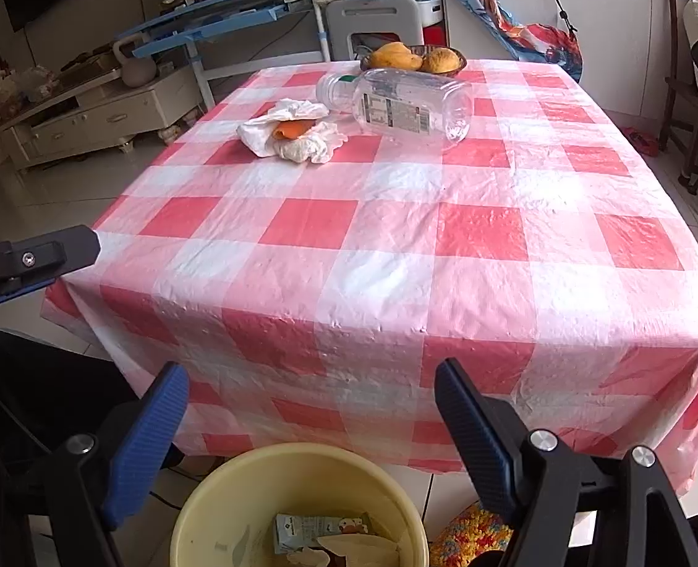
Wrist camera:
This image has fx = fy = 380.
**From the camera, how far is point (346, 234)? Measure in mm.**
It's roughly 236mm from the lens.

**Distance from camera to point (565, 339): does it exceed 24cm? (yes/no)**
no

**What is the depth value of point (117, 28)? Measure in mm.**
The depth is 1379mm.

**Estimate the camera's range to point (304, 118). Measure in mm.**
That's 310mm.

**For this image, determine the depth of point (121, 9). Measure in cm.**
Looks like 130.1cm.

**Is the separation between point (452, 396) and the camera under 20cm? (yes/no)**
yes

